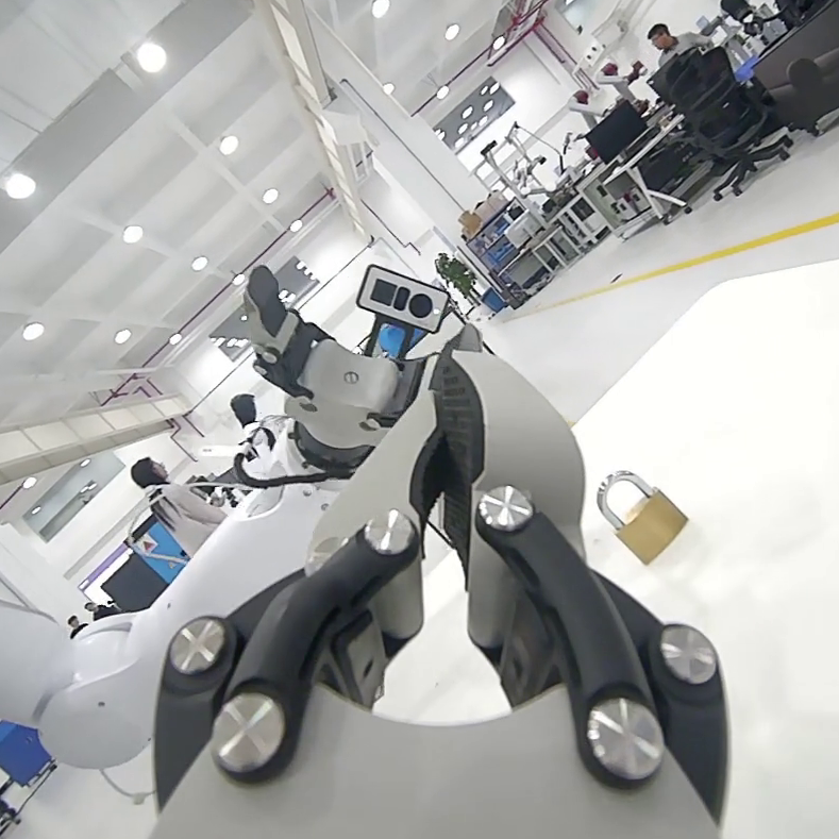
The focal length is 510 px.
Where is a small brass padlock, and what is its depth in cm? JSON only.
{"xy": [648, 522], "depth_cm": 35.1}
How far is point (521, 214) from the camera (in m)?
5.694
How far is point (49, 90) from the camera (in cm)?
292.4
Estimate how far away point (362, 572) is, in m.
0.077
